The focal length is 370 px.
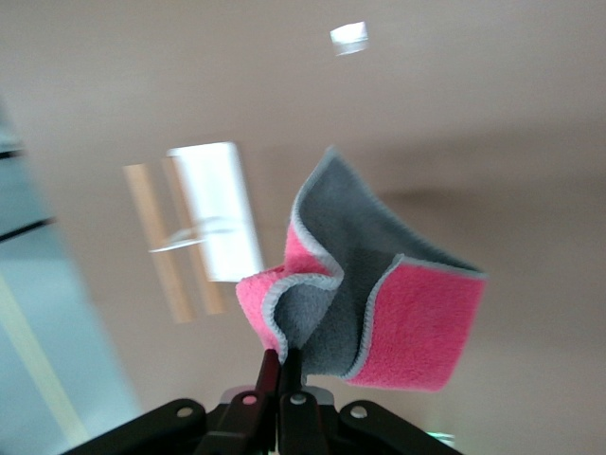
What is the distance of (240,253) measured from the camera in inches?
24.71

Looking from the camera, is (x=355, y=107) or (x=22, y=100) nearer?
(x=355, y=107)

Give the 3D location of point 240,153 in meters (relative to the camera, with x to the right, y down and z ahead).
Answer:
(-0.100, -0.119, 0.557)

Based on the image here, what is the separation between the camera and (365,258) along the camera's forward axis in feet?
0.716

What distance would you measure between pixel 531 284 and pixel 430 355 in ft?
1.220

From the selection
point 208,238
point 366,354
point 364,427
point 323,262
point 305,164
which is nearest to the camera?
point 364,427

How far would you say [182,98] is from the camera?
21.80 inches

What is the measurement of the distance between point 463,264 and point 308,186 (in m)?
0.101

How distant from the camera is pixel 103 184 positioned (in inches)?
26.78

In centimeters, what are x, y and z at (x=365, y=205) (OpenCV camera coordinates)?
(3.7, -1.6, 22.9)

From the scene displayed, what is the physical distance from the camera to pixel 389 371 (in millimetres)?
196

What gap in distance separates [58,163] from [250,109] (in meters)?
0.437

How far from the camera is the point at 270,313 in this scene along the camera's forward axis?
154 millimetres

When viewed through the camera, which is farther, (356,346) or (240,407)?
(356,346)

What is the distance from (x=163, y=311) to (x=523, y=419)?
2.244ft

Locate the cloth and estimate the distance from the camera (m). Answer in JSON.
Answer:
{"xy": [379, 303], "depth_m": 0.195}

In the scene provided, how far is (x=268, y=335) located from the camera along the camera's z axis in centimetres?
15.7

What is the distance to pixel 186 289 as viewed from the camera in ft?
2.354
